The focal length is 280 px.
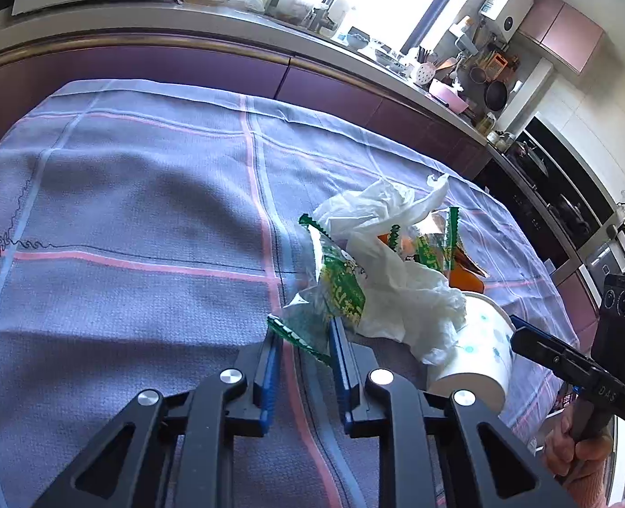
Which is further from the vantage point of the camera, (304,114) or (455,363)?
(304,114)

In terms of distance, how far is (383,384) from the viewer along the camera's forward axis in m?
0.07

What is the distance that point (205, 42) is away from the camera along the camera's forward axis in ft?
1.20

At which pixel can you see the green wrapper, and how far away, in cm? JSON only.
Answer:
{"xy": [301, 331], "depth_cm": 11.3}

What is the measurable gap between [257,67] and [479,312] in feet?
1.88

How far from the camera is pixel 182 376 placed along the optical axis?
9.8 centimetres

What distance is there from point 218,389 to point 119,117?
0.23 m

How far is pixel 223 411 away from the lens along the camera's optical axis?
0.202 ft

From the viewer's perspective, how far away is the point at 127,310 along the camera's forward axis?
101 mm

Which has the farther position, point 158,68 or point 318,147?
point 158,68

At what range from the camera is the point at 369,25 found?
42.83 inches

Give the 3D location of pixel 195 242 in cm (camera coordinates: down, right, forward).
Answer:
(-0.7, -6.5, 14.3)

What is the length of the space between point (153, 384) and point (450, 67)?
191.1cm

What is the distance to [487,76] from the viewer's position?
138.1cm

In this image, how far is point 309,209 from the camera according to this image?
0.21 meters

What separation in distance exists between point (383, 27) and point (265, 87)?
1.21 meters

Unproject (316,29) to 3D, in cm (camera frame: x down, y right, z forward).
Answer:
(-91.0, 2.5, 83.6)

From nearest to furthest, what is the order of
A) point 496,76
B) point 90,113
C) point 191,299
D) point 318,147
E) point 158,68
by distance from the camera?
point 191,299 < point 90,113 < point 318,147 < point 158,68 < point 496,76
